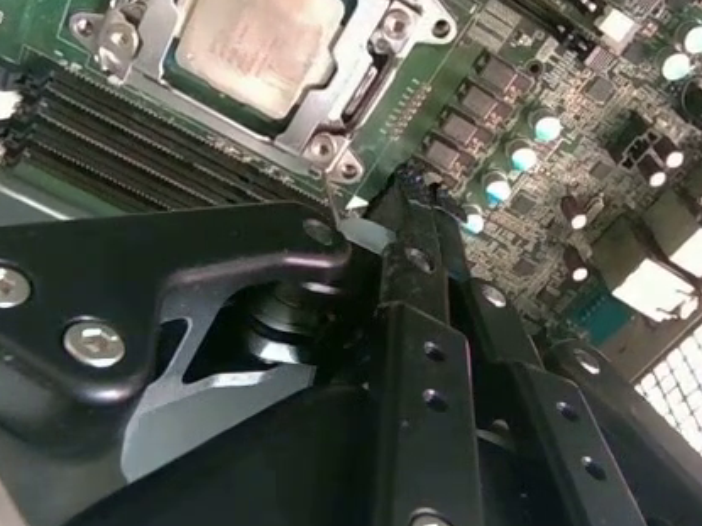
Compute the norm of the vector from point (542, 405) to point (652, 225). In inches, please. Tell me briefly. approx 6.2 in
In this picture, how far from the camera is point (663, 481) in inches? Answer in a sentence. The camera is 3.7 in from point (663, 481).
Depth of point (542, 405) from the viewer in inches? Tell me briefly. Estimated at 3.5 in.
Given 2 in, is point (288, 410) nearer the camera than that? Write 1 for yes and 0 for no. 0
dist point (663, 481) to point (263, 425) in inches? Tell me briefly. Roughly 2.3 in.
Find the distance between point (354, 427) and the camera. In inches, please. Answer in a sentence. It's 3.2 in away.
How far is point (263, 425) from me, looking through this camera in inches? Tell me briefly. 3.0 in from the camera.
